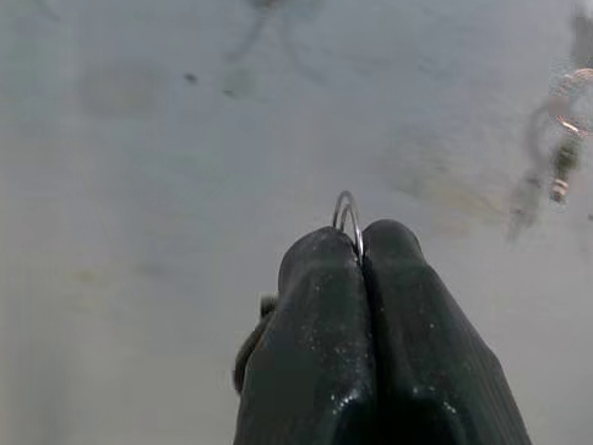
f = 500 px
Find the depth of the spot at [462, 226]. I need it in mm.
Roughly 421 mm.
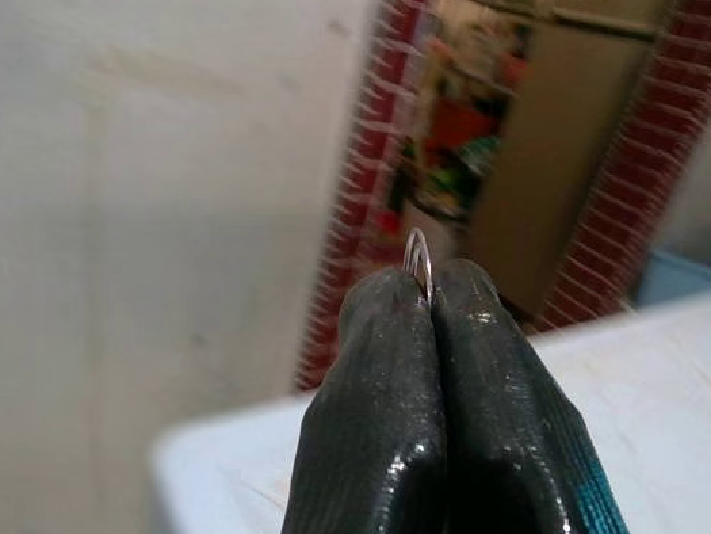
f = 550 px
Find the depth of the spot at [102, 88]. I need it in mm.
Roughly 577 mm.
